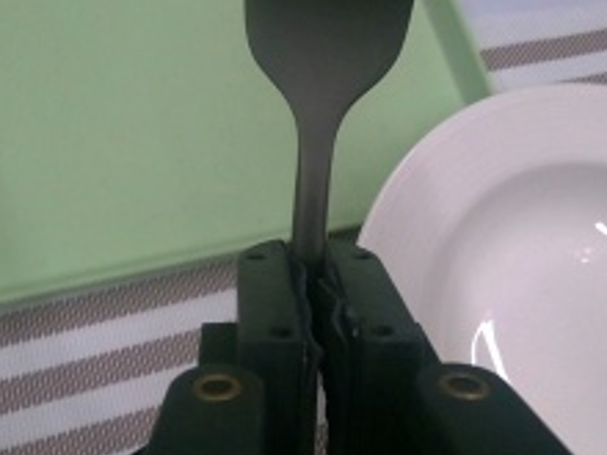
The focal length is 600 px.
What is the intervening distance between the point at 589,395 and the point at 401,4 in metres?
0.195

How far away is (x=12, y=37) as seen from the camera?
0.776 feet

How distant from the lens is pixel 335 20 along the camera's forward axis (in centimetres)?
9.7

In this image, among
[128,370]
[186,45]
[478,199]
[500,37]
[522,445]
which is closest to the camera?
[522,445]

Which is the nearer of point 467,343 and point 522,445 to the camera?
point 522,445

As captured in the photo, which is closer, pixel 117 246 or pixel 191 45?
pixel 117 246

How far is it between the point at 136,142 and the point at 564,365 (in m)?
0.188

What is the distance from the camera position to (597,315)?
0.248 m

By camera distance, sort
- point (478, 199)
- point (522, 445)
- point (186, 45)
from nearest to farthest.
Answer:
point (522, 445) < point (478, 199) < point (186, 45)

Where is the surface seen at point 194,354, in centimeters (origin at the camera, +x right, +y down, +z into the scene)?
(-4.0, 4.6, 21.2)

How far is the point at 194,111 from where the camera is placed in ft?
0.804

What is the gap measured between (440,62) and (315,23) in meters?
0.198

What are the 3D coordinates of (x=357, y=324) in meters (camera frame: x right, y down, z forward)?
(0.007, 0.013, 0.081)

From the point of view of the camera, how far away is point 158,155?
0.770 ft

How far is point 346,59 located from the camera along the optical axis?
0.098 m

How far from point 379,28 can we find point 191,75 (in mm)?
167

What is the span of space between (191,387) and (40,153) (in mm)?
183

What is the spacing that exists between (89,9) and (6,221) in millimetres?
99

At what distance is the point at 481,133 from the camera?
0.234m

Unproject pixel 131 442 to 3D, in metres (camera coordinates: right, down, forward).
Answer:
(-0.059, 0.074, 0.198)

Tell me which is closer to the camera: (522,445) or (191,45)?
(522,445)

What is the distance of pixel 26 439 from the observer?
0.190m

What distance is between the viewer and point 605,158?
24.9 centimetres
